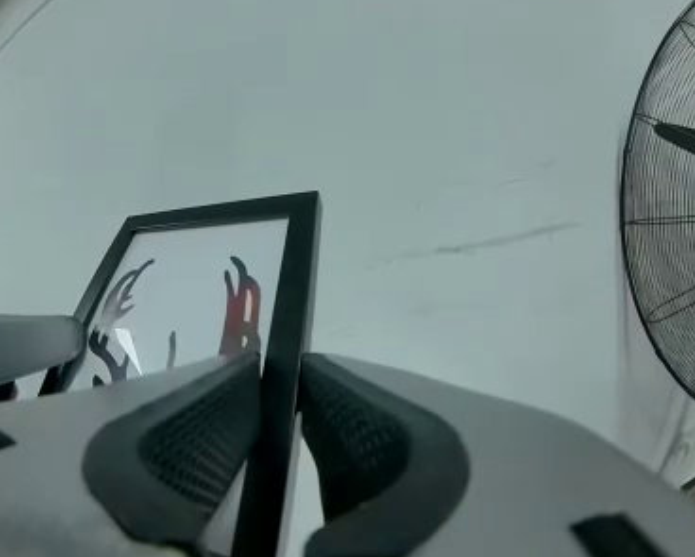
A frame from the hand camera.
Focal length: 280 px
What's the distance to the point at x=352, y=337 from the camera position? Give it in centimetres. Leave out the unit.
53.1

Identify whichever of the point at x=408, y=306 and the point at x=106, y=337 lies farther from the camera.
point at x=408, y=306

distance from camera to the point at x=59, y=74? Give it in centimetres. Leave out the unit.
41.3

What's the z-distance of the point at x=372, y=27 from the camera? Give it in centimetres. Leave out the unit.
39.1

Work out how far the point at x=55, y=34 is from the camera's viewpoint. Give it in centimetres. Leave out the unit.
37.6

